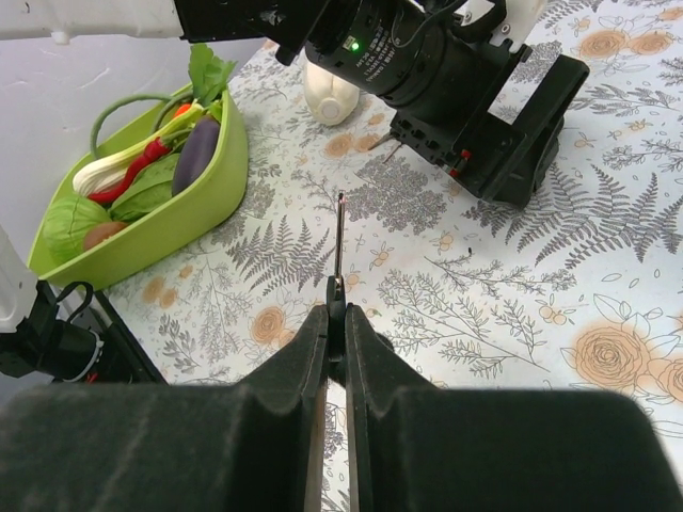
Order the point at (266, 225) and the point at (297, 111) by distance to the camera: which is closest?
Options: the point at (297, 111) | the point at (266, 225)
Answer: the point at (266, 225)
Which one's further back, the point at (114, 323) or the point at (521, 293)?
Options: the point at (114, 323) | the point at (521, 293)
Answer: the point at (114, 323)
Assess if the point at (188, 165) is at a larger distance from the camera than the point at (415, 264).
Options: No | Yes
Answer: Yes
